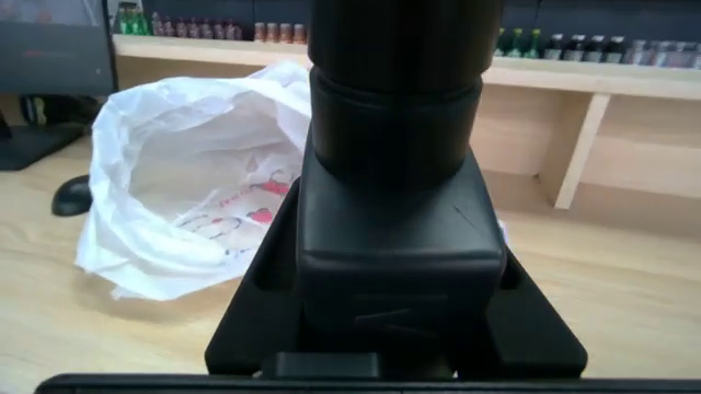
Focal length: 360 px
The real-world distance between the surface at (449, 220) and the black bottle at pixel (595, 50) is approximately 195.1 cm.
Depth comparison of the black bottle at pixel (595, 50) and the surface at (671, 230): the farther is the black bottle at pixel (595, 50).
Along the optical axis, the surface at (619, 137) is offset behind the surface at (340, 146) by 44.8 cm.
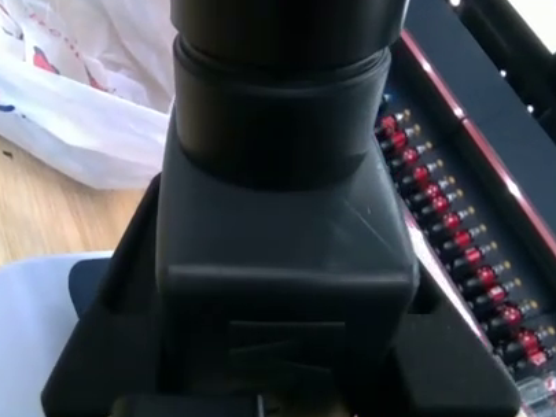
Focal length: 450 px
The real-world distance between the surface at (212, 66) and the black handheld scanner at pixel (280, 227) is approximately 2.4 cm.
Depth comparison of the surface at (105, 115) and the surface at (287, 377): the farther is the surface at (105, 115).
Along the optical axis, the surface at (508, 281) is offset behind the black handheld scanner at pixel (280, 227) by 204.4 cm.
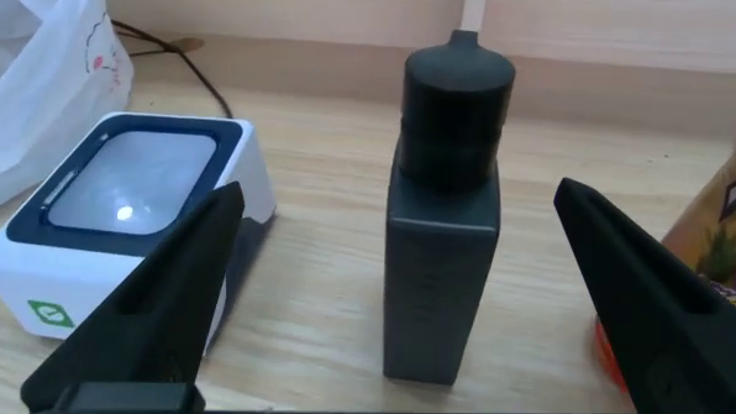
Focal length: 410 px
The real-world distance between the dark bottle at pixel (446, 235) and the surface at (43, 36) is approximately 30.8 cm.
Depth comparison of the dark bottle at pixel (446, 235) and the surface at (252, 386): the farther is the surface at (252, 386).
